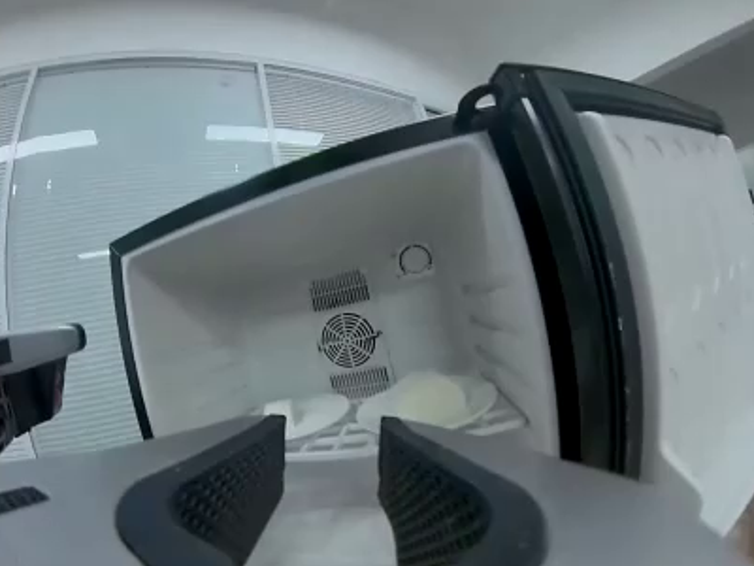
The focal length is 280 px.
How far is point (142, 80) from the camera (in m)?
0.97
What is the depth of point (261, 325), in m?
0.46
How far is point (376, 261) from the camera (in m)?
0.42
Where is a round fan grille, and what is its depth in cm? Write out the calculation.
Position in the image: (347, 338)
Opposite edges: (328, 320), (368, 360)
Size in pixels = √((368 - 328)² + (360 - 320)²) = 57 px
Physical size ≈ 8.5 cm
Depth = focal length × physical size / size in pixels = 280 × 8.5 / 57 = 41.8 cm
